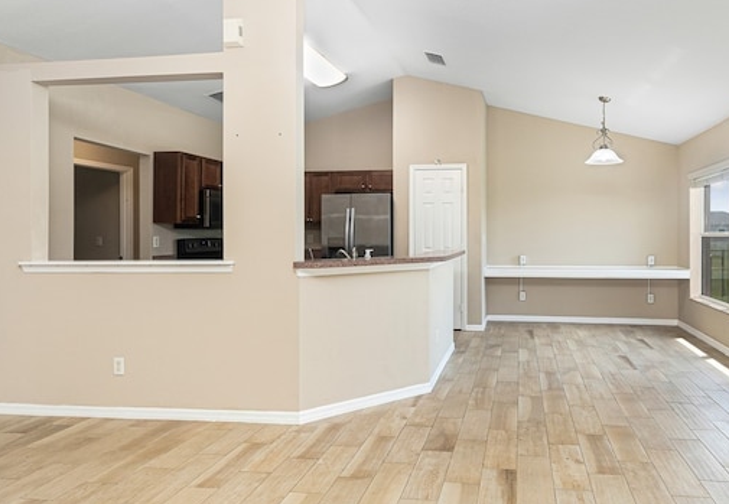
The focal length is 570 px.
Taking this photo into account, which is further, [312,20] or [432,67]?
[432,67]

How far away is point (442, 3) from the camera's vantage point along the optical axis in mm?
4165

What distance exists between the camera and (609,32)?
3.96 m

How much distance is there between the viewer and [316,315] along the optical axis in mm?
3703

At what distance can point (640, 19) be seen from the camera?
11.8ft

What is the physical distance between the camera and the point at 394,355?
13.5 ft

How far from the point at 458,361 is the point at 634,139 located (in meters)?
3.96

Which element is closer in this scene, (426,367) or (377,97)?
(426,367)

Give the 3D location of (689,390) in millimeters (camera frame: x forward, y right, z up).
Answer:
(4179, 2452, -1046)

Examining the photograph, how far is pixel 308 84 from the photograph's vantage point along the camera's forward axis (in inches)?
259

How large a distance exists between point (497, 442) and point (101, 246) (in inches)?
213

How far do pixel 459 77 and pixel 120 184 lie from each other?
3.95 m

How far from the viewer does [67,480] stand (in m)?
2.87

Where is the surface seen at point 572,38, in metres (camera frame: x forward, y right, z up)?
(4.25, 1.62, 1.66)

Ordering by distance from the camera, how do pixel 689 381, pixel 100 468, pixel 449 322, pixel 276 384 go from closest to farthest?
1. pixel 100 468
2. pixel 276 384
3. pixel 689 381
4. pixel 449 322

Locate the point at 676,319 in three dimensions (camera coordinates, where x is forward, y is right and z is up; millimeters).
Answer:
(7078, 4003, -871)

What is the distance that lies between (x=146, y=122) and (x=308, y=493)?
4726 mm

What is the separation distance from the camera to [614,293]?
720 cm

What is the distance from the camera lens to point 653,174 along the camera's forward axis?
699 centimetres

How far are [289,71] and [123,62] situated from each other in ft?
3.70

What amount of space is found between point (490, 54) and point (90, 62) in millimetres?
3311

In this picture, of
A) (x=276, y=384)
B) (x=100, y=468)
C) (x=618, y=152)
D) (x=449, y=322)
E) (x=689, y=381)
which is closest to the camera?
(x=100, y=468)

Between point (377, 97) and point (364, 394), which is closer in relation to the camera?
point (364, 394)
